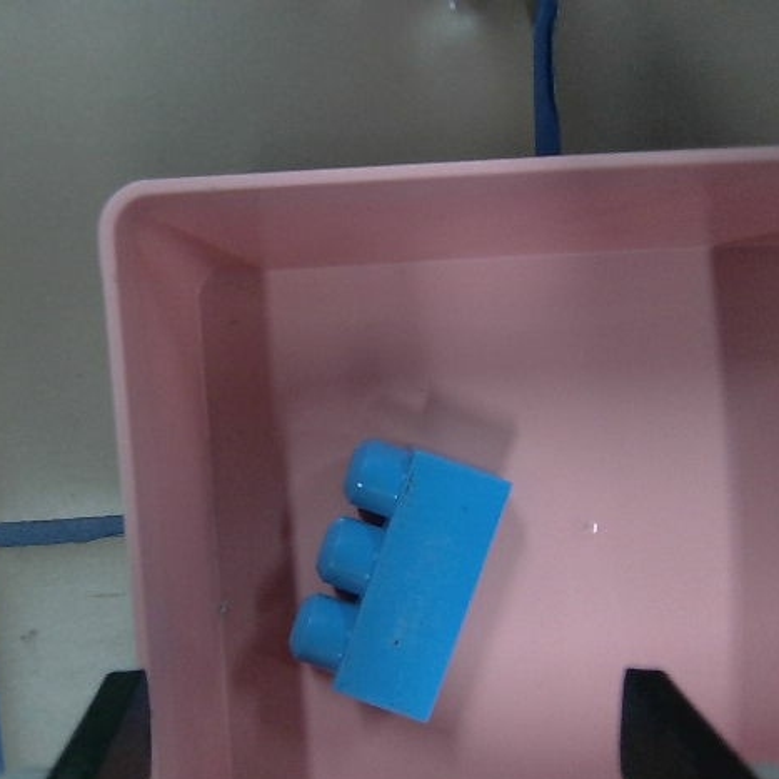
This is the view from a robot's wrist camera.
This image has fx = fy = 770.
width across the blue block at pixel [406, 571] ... 5.8 cm
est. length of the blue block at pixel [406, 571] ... 9.3 cm
